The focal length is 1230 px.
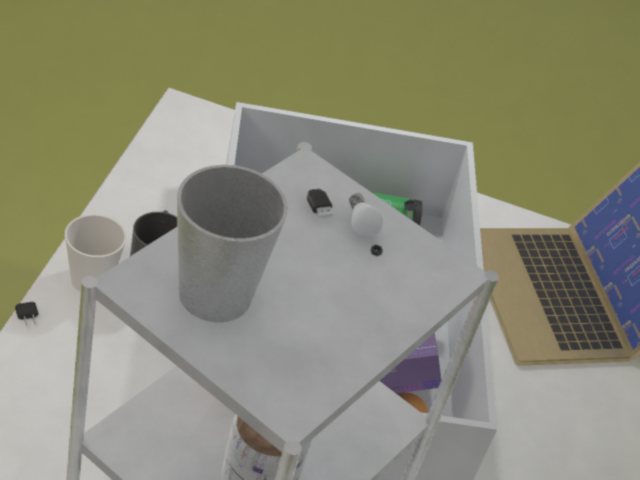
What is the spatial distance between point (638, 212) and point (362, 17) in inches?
69.96

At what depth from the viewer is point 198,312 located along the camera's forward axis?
1.001 meters

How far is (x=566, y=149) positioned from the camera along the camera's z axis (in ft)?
11.197

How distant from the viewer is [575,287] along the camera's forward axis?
208.8 cm

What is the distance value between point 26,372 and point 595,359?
2.923ft

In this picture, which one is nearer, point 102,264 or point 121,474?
point 121,474

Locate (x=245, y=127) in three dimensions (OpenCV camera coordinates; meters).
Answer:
(-0.124, -0.187, 2.043)

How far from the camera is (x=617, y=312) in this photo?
2047 millimetres

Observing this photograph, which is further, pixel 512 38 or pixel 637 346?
pixel 512 38

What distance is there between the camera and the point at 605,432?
1.886m

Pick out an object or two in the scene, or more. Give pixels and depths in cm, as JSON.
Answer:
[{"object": "cup", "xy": [220, 261], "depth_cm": 94.4}, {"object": "charger", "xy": [27, 311], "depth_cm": 182.2}]

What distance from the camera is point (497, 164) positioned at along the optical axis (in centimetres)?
330.7

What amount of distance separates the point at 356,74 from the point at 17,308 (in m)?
1.835

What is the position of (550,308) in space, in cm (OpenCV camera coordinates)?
(38.2, 11.4, 204.0)

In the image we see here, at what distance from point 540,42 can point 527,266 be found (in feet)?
5.994

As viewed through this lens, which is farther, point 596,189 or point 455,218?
point 596,189

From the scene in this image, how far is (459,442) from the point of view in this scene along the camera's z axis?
1650 millimetres

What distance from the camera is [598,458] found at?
184.7 centimetres
